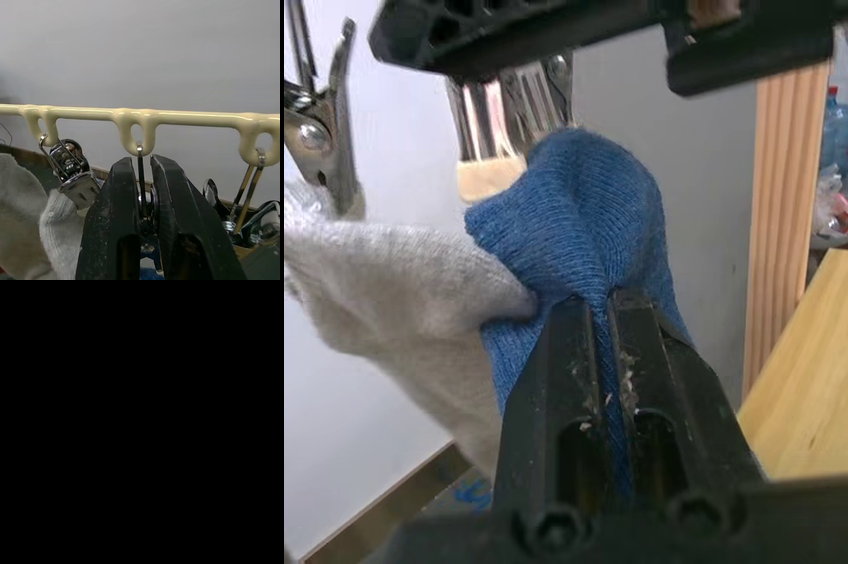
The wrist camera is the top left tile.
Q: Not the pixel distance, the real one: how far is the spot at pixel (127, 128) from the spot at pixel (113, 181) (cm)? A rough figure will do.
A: 5 centimetres.
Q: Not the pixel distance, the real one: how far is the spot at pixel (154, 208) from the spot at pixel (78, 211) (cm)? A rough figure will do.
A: 7 centimetres.
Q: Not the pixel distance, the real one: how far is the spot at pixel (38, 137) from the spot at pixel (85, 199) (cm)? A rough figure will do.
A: 5 centimetres.
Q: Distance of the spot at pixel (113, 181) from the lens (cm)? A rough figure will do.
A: 8 centimetres.
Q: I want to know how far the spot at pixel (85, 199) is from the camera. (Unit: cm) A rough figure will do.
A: 13 centimetres.
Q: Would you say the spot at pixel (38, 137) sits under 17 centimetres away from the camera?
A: Yes.
